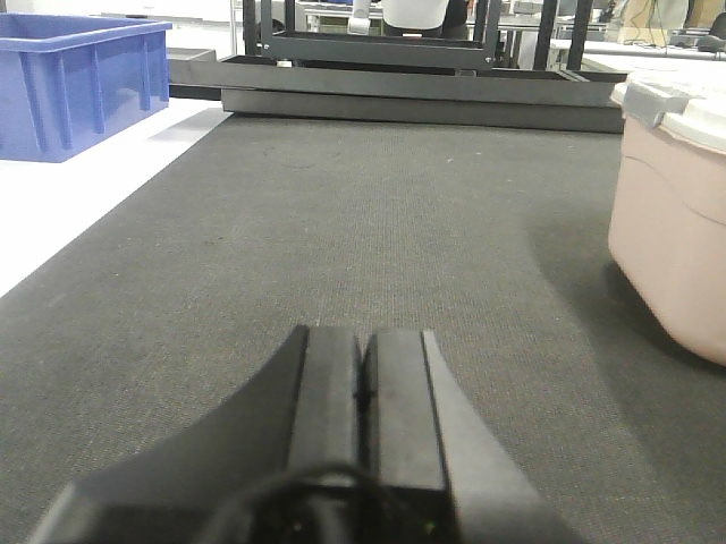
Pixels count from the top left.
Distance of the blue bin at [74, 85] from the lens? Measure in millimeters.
760 mm
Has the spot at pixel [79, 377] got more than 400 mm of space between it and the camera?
No
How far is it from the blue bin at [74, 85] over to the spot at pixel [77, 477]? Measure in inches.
25.5 in
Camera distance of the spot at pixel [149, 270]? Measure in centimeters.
46.1 cm
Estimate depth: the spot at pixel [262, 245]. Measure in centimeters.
51.0 cm
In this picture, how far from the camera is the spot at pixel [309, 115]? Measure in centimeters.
98.9 cm
